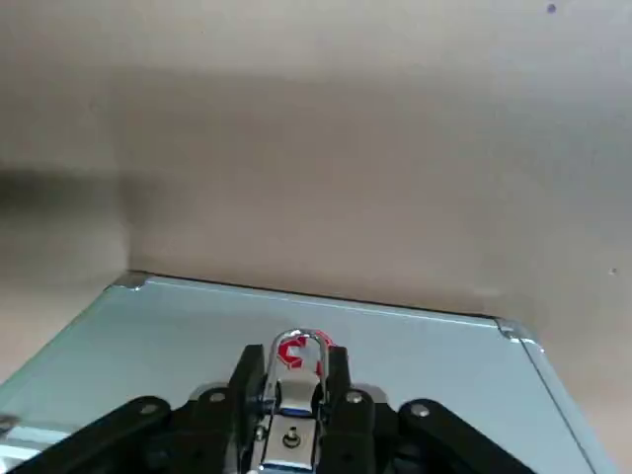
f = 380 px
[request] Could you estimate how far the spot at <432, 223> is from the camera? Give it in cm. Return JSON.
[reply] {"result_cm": 20.7}
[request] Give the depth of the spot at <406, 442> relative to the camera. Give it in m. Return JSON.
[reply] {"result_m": 0.098}
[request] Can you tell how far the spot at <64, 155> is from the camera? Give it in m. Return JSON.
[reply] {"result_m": 0.211}
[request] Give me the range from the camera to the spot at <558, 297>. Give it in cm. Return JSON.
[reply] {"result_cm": 21.8}
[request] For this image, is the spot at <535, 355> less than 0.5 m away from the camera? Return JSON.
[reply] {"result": true}
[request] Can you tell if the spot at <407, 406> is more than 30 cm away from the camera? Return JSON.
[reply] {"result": false}
